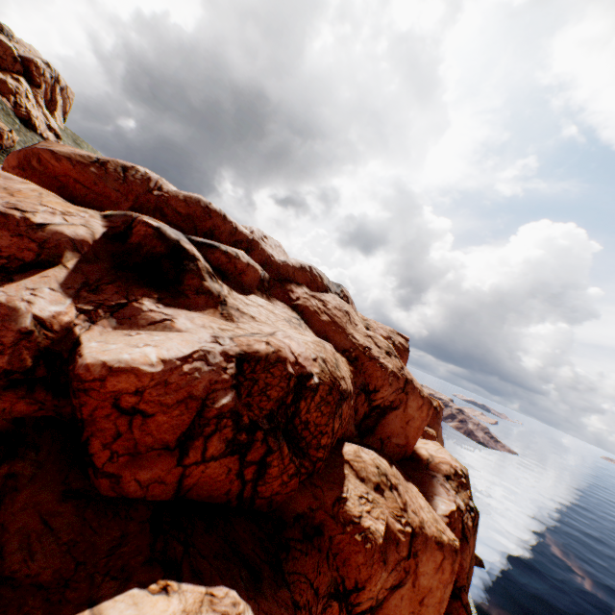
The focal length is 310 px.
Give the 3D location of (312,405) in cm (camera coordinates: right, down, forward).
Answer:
(32, 596, 1878)

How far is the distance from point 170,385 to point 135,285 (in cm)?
860

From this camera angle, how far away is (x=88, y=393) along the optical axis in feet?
42.0

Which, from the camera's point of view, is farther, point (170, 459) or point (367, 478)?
point (367, 478)

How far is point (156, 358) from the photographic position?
46.3 ft

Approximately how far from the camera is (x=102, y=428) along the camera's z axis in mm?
13383

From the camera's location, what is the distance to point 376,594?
1794cm

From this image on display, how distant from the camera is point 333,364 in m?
21.8

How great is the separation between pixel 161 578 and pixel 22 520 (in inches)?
209

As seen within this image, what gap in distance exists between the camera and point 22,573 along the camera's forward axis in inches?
382

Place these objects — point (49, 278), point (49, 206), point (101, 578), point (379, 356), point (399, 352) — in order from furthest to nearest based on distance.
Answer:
point (399, 352), point (379, 356), point (49, 206), point (49, 278), point (101, 578)

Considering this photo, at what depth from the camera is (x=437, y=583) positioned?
22609mm

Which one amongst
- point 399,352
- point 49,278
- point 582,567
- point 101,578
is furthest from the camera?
point 582,567

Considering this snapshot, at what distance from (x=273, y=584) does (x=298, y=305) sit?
2126cm

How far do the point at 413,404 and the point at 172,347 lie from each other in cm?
2950

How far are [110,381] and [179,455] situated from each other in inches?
182

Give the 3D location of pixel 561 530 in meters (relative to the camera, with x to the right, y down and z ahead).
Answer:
(60.39, 53.08, 73.06)

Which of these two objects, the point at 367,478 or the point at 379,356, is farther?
the point at 379,356

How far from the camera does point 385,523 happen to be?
64.8 feet

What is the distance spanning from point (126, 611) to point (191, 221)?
25157 millimetres

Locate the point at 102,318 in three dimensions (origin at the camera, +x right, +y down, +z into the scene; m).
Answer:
(-11.08, 0.60, 16.61)

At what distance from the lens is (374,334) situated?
36.8 m

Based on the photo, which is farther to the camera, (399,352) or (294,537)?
(399,352)
